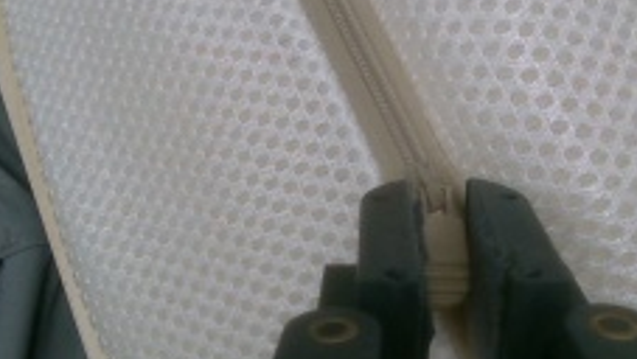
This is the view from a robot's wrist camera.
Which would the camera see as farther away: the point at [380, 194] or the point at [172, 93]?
point at [172, 93]
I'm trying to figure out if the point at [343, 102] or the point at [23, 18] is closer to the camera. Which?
point at [343, 102]
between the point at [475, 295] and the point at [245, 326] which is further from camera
point at [245, 326]
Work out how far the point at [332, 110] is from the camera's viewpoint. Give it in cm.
12.4
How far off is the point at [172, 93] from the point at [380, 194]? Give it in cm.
6.5
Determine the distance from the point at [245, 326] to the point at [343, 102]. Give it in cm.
4.8
